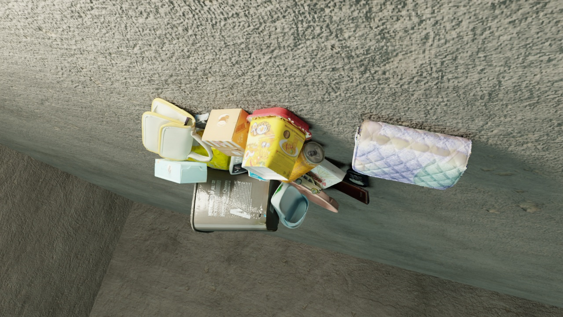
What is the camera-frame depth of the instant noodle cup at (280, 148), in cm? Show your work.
Opposite edges: (276, 107), (276, 179)
Physical size parallel to the image plane ≈ 14.9 cm
Apparent size = 179 − 107 = 72 px
Focal length ≈ 400 px
Distance from the camera = focal length × physical size ÷ apparent size = 400 × 14.9 ÷ 72 = 82.8 cm
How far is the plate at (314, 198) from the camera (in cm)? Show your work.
Opposite edges: (290, 182), (338, 207)
Physical size parallel to the image plane ≈ 16.1 cm
Apparent size = √((338 − 290)² + (207 − 182)²) = 54 px
Distance from the camera = focal length × physical size ÷ apparent size = 400 × 16.1 ÷ 54 = 119.3 cm
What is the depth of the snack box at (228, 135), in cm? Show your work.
Opposite edges: (228, 108), (228, 155)
Physical size parallel to the image plane ≈ 10.5 cm
Apparent size = 155 − 108 = 47 px
Distance from the camera = focal length × physical size ÷ apparent size = 400 × 10.5 ÷ 47 = 89.4 cm
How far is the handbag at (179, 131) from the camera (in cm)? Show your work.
Opposite edges: (141, 118), (212, 154)
Physical size parallel to the image plane ≈ 19.3 cm
Apparent size = √((212 − 141)² + (154 − 118)²) = 80 px
Distance from the camera = focal length × physical size ÷ apparent size = 400 × 19.3 ÷ 80 = 96.5 cm
